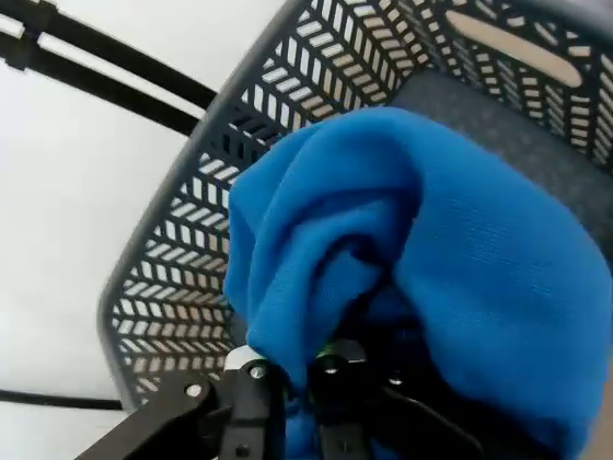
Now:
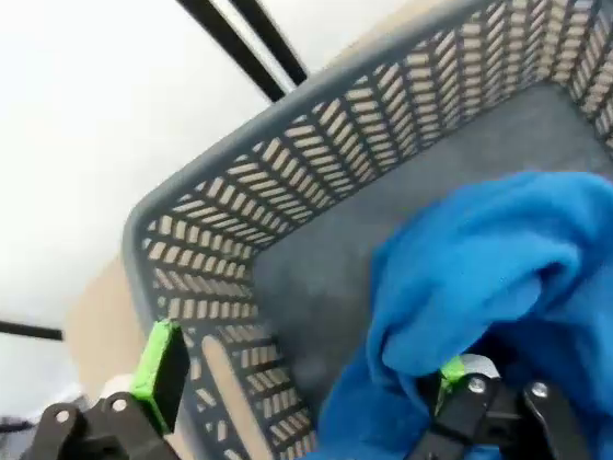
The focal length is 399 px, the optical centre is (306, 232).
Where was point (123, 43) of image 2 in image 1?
[136, 144]
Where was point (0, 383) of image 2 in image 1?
hidden
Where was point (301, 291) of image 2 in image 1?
hidden
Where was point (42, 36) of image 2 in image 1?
[63, 154]
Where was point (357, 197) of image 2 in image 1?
hidden
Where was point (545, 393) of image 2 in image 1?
on the gripper
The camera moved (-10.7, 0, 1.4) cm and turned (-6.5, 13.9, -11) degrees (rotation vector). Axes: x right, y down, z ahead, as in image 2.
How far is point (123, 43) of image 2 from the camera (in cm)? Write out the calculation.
Same point in image 1: (136, 144)
Lens distortion: too large to triangulate
Estimated depth ≈ 46.8 cm
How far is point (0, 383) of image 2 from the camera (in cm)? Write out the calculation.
Same point in image 1: hidden, so can't triangulate
Estimated depth ≈ 98.0 cm
